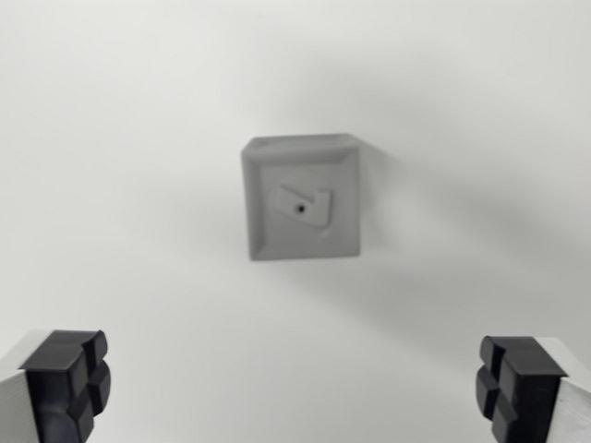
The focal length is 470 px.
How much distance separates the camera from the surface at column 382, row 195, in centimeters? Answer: about 26.8 cm
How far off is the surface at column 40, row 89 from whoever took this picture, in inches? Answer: about 9.9 in
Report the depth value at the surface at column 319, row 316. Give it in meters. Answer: about 0.290 m
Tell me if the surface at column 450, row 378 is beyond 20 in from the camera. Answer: no
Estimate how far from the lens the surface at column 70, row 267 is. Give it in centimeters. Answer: about 28.0 cm
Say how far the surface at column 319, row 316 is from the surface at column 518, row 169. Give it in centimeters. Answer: about 14.3 cm
